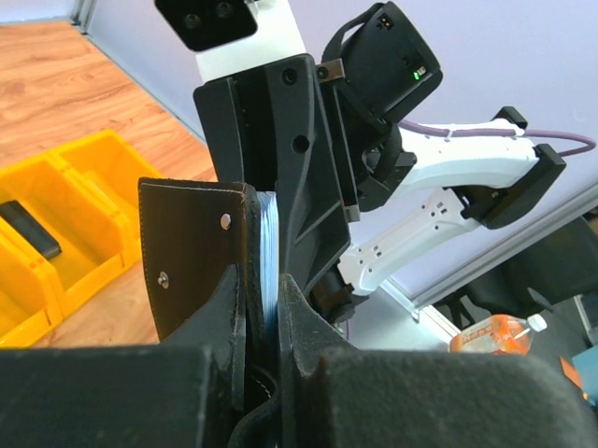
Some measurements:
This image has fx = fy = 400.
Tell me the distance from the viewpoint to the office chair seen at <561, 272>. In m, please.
2.323

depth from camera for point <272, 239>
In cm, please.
14.1

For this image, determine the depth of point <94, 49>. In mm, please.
821

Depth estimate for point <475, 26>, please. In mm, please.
696

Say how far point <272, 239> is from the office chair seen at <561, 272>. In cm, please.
263.4

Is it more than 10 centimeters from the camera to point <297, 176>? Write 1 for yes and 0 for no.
1

